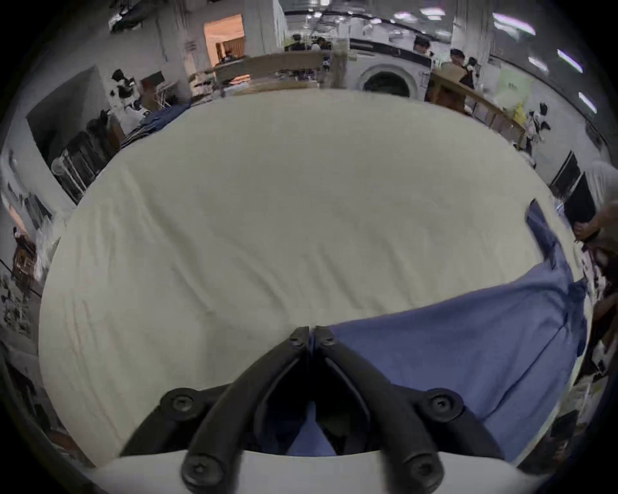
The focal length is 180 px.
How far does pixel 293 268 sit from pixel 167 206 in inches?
7.54

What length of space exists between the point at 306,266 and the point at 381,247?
70mm

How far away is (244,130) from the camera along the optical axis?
298 mm

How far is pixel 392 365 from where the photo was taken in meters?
0.119

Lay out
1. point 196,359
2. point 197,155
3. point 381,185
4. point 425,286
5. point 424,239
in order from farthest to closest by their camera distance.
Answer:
1. point 197,155
2. point 381,185
3. point 424,239
4. point 425,286
5. point 196,359

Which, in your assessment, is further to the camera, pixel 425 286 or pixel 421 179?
pixel 421 179

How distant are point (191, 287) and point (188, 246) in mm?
45

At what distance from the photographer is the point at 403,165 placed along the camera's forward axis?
0.750 ft

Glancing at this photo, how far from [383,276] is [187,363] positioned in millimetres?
176

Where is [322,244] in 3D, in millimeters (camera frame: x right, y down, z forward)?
(11, -3, 160)

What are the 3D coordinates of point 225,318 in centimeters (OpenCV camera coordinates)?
(-6.5, 5.5, 12.6)

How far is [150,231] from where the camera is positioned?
0.170m

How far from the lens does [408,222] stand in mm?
173

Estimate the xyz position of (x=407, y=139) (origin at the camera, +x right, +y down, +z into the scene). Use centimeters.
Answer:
(19.1, -21.1, 28.4)

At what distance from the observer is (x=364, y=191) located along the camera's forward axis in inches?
7.68

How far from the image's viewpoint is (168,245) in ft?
0.522

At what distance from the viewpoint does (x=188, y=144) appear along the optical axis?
0.286 meters

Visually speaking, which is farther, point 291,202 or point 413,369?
point 291,202

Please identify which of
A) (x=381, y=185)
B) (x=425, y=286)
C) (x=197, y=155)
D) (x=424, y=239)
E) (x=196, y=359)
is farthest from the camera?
(x=197, y=155)

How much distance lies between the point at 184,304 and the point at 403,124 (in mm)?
511

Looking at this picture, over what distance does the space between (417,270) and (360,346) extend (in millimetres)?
83

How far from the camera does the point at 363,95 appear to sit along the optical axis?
0.498 m
